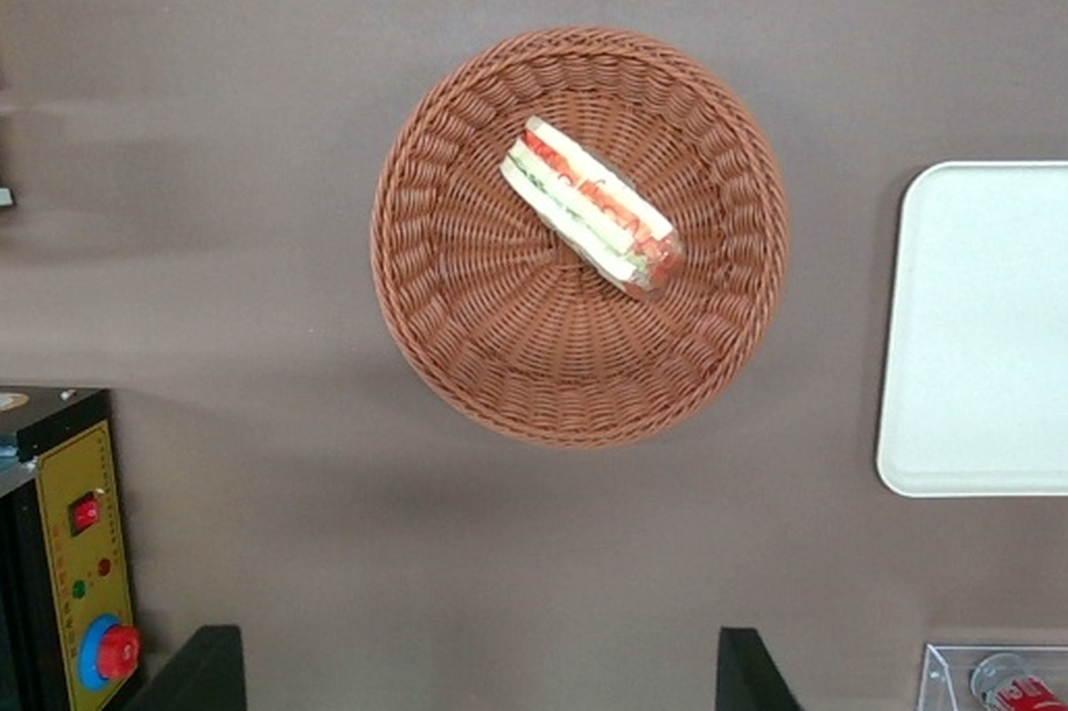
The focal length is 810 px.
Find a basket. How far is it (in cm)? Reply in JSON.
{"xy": [480, 351], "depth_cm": 62.6}
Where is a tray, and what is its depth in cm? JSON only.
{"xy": [1037, 332], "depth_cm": 62.7}
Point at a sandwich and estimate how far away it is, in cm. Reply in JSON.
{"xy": [589, 208], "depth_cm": 51.2}
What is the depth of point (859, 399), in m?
0.645
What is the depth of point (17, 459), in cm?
53.8
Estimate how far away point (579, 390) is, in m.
0.627
